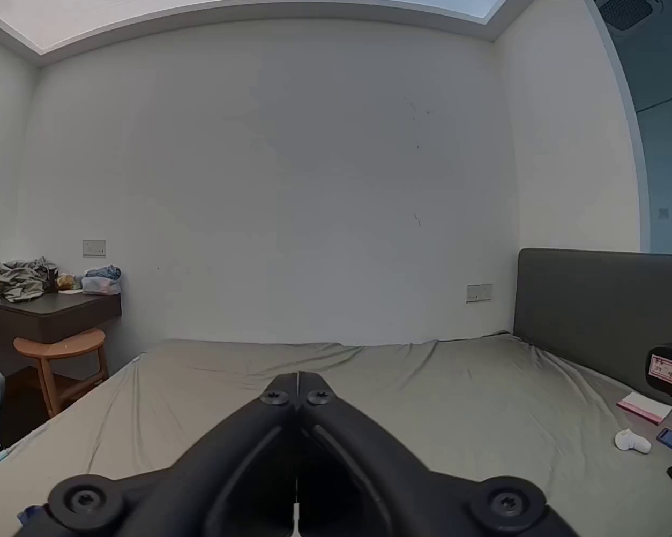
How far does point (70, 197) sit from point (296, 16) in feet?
5.73

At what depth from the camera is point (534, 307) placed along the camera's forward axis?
1443mm

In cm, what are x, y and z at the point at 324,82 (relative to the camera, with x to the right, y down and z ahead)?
(-3.7, -99.3, 143.7)

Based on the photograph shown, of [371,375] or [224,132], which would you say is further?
[224,132]

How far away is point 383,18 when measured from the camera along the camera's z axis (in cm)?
139.4

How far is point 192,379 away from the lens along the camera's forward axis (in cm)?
105.8

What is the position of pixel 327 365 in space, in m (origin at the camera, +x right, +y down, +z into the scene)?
(-0.031, 0.426, 1.296)

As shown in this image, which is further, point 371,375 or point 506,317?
point 506,317

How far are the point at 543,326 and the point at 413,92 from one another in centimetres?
143.6

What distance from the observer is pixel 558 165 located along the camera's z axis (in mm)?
1255

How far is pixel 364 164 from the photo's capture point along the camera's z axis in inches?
59.04

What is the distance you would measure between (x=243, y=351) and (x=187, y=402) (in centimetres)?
52.5

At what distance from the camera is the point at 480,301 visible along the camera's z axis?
1.64 m

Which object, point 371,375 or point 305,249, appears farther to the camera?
point 305,249

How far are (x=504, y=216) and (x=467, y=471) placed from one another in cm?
142.8

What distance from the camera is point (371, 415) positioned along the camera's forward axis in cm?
91.5

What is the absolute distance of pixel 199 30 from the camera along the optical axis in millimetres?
1315

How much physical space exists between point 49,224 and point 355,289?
6.264 ft

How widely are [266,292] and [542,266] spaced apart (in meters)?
1.44

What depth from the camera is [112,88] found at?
1278 mm

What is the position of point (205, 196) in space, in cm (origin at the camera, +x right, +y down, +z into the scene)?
(-66.0, -36.2, 142.4)
